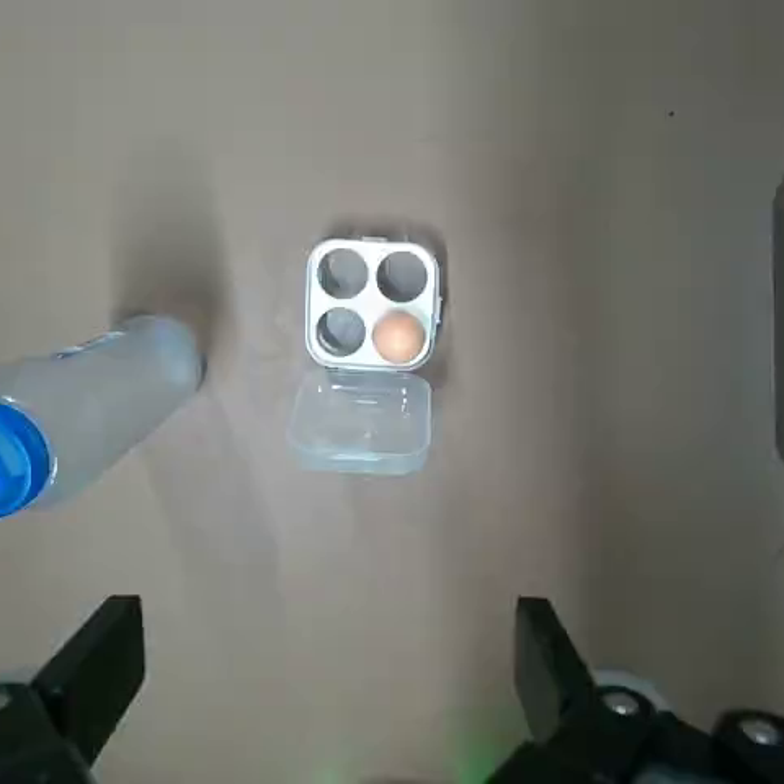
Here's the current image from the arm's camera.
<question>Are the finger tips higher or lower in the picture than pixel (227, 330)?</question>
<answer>Lower.</answer>
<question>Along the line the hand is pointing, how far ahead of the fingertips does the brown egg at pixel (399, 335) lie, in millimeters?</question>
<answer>Approx. 350 mm.</answer>
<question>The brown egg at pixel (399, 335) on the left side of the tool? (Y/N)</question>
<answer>N.</answer>
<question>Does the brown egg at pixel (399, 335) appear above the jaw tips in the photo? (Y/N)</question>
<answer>Y.</answer>
